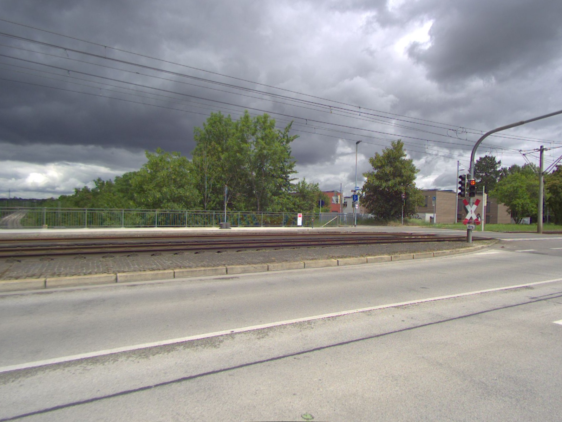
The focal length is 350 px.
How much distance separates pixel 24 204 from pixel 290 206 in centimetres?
2240

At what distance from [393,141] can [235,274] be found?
36.0 meters

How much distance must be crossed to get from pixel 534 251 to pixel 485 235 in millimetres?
7420

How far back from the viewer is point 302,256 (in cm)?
1006

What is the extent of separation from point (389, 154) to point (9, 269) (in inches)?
1490

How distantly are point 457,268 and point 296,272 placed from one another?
451 centimetres

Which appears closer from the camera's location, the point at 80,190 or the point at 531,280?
the point at 531,280

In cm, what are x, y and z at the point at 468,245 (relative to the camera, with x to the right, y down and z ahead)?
(795, 140, 1444)

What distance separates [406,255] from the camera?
11759 mm

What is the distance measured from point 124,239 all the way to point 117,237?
146 cm

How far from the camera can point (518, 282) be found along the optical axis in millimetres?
7630

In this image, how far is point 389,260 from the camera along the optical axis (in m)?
10.9

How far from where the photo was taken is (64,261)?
842 centimetres

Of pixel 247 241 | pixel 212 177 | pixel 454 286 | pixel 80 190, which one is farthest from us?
pixel 80 190

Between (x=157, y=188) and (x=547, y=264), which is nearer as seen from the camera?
(x=547, y=264)

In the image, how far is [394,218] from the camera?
39.5 m

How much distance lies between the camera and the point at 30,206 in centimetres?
2026

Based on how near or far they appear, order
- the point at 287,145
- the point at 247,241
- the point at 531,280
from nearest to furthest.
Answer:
the point at 531,280 → the point at 247,241 → the point at 287,145

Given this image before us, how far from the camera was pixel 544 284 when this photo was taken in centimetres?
749

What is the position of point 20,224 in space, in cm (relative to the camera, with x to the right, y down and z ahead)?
(-1492, 73, 2017)

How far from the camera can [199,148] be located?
36.4 meters

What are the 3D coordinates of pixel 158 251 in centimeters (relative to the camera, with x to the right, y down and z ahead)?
(-375, 119, 1069)

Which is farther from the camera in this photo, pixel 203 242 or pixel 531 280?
pixel 203 242
